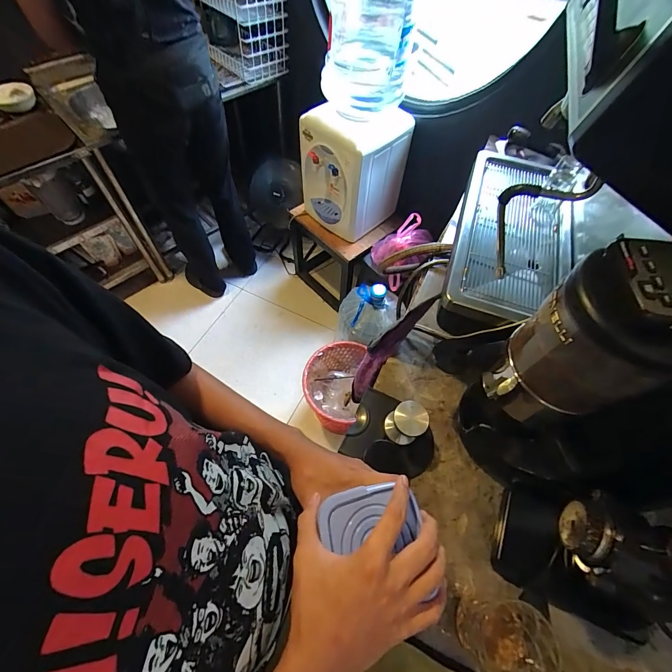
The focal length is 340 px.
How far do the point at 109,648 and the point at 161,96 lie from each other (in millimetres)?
1264

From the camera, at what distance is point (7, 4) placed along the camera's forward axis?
1.00 m

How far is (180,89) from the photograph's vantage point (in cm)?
96.8

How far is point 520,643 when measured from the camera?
44.2cm

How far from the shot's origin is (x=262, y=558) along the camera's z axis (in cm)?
29.2

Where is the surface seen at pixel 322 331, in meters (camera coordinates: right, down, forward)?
(-0.073, -0.027, 1.763)

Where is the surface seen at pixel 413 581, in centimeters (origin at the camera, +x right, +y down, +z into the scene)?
(6.6, 21.1, 29.7)

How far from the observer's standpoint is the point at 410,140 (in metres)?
1.26

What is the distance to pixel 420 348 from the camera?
25.94 inches

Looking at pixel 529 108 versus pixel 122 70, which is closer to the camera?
pixel 122 70

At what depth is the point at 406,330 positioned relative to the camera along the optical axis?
599mm

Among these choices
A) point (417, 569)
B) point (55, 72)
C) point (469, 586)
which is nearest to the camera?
point (417, 569)

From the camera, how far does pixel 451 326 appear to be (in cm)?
54.9

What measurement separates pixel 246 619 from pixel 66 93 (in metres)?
1.86

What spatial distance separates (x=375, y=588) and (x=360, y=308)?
1.07m

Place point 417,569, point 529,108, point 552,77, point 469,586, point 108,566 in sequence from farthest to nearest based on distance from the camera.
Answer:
point 529,108
point 552,77
point 469,586
point 417,569
point 108,566

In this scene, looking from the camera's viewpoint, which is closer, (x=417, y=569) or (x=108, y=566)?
(x=108, y=566)

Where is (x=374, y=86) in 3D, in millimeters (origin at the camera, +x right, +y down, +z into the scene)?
(116, -754, 999)

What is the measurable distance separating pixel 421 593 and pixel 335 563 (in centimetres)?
7.8

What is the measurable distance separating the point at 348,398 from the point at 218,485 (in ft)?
3.77

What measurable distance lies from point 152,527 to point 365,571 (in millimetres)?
182

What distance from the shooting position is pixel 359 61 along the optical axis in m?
0.94

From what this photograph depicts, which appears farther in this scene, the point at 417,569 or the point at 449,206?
the point at 449,206
